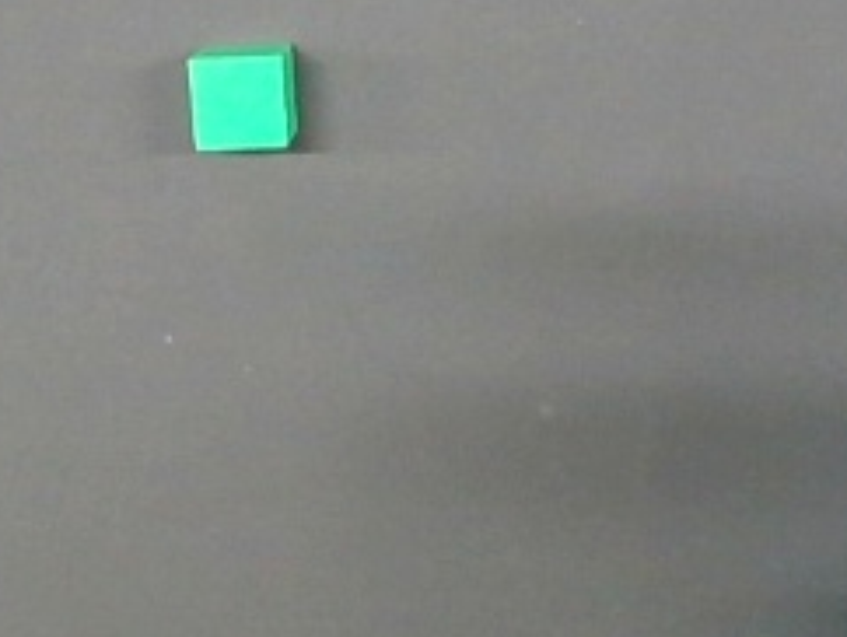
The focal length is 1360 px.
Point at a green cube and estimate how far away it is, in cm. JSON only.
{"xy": [243, 99], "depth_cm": 51.5}
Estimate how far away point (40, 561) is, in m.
0.594
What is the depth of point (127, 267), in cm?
55.7
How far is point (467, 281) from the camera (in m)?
0.554
